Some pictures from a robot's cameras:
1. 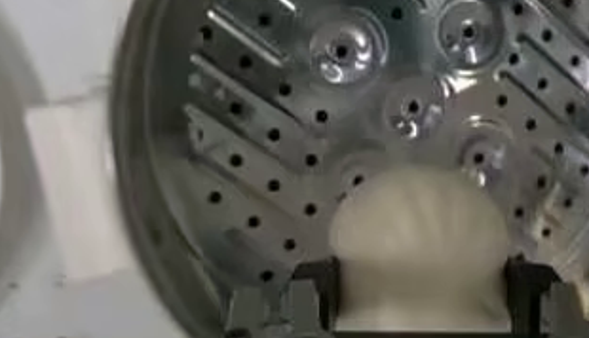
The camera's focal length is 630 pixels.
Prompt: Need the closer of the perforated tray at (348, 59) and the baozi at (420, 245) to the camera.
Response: baozi

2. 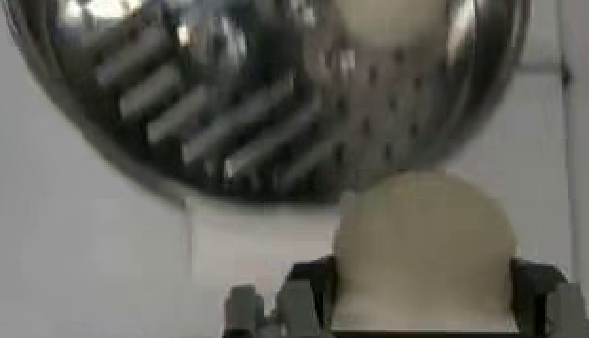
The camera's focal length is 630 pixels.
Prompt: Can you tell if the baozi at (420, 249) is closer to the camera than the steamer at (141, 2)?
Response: Yes

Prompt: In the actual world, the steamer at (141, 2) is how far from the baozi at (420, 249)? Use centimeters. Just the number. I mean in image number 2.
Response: 27.4

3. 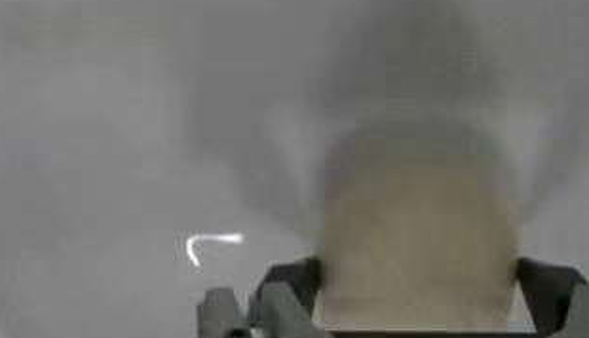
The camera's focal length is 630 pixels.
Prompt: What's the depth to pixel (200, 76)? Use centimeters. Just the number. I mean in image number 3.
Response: 24.0

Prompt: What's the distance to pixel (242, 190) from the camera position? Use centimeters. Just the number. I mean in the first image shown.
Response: 33.6

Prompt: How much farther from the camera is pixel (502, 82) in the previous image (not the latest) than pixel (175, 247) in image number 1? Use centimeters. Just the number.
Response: 4.7

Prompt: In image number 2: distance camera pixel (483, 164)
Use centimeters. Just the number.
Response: 56.9

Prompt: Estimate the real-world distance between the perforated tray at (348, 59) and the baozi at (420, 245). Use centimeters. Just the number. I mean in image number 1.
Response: 13.2

